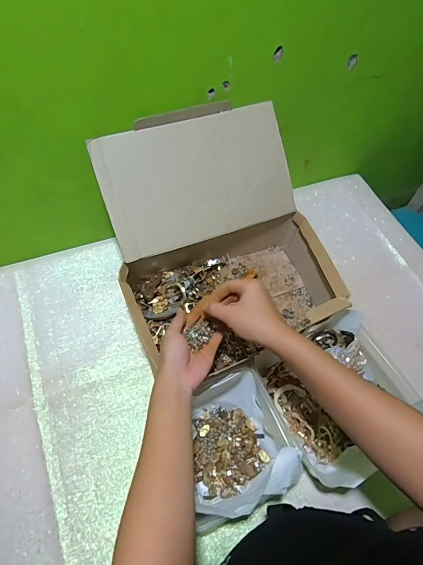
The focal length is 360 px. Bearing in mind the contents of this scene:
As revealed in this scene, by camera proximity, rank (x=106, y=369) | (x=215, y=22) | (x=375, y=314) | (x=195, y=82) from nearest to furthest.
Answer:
(x=215, y=22) → (x=195, y=82) → (x=106, y=369) → (x=375, y=314)

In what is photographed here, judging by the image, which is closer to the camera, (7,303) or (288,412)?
(288,412)

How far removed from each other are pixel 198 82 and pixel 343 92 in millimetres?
292

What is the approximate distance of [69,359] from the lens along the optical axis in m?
0.589

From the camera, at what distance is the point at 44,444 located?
0.521 meters

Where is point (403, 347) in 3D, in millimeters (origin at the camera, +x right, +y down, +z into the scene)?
(346, 116, 643)

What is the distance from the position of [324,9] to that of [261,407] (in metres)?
0.592

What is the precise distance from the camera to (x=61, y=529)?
18.39 inches

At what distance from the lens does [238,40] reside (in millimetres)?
504

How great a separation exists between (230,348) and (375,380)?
0.249 meters

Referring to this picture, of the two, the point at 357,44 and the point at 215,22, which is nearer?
the point at 215,22

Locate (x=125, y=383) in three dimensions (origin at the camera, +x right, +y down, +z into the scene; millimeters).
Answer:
(-137, 161, 572)

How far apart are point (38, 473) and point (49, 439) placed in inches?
1.78

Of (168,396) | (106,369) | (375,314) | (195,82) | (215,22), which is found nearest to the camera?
(168,396)

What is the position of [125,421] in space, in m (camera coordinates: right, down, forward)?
(-0.130, 0.209, 0.540)

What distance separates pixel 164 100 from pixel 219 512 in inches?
21.72

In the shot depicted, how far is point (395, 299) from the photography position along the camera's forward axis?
682mm

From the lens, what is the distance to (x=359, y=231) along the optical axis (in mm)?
761

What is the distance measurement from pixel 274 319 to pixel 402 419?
0.523ft

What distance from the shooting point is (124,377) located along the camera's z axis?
57.8 centimetres

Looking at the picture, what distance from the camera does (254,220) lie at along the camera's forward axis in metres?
0.627

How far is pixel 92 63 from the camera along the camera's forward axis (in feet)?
1.495

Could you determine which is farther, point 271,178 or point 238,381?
point 271,178
